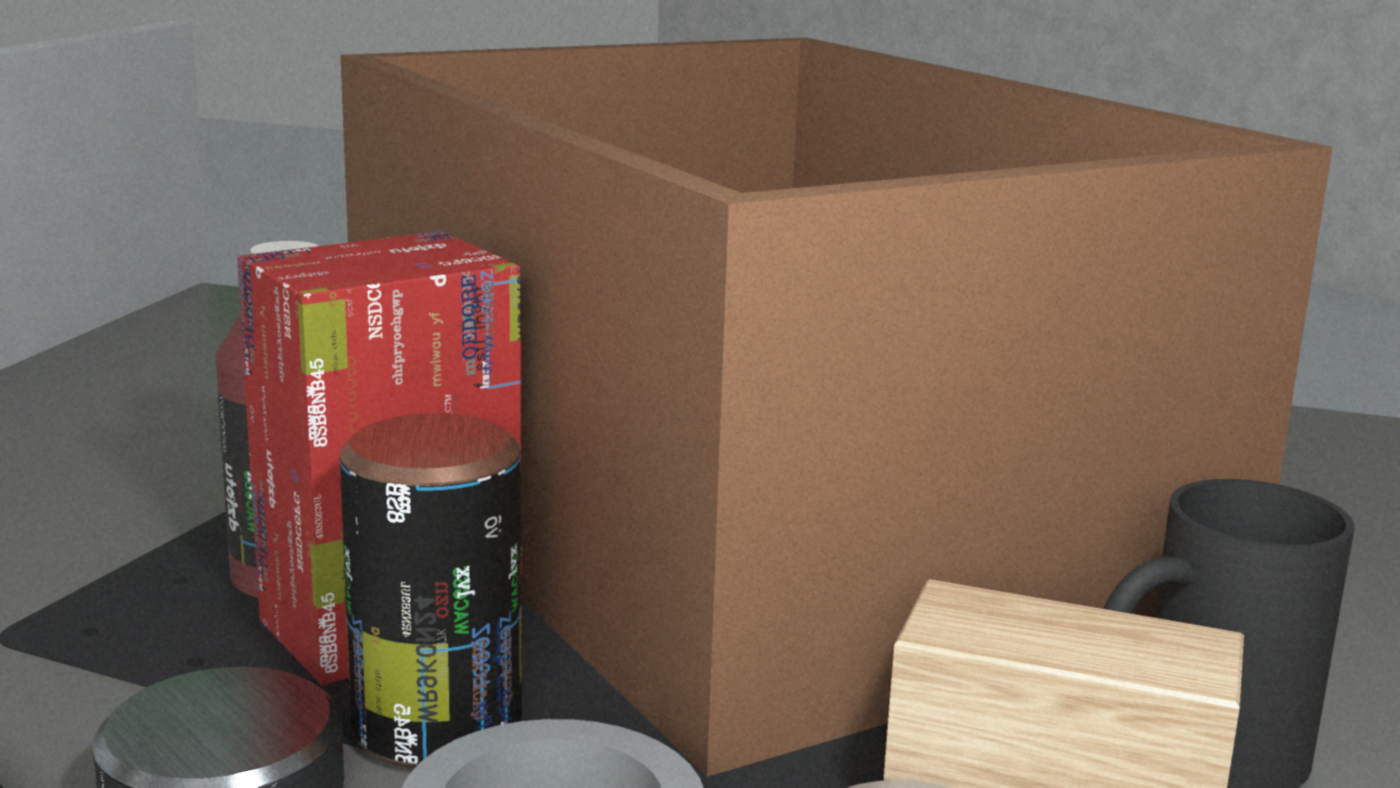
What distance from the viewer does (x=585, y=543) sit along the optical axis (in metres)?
0.677

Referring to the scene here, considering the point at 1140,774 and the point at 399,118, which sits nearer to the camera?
the point at 1140,774

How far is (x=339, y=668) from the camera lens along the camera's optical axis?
66.7 cm

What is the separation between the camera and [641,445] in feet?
2.033

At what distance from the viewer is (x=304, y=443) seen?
635mm

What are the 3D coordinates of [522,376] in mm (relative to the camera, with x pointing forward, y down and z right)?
(710, -8, -78)

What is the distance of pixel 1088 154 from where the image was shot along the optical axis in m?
0.792

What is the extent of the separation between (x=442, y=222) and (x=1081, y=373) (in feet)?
1.015

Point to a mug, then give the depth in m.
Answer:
[1257,605], 0.585 m

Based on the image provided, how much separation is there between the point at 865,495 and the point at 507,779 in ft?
0.552

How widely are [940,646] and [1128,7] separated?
13.490ft

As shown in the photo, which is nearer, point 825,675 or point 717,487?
point 717,487

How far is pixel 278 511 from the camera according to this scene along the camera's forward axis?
2.209 feet

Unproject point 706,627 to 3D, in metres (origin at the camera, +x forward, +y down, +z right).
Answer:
(0.594, 0.086, 0.002)

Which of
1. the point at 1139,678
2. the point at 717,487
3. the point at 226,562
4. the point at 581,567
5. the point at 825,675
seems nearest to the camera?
the point at 1139,678

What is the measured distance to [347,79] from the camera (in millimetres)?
859

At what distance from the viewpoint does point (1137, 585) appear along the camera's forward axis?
1.931ft

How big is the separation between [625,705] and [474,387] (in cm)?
14.4
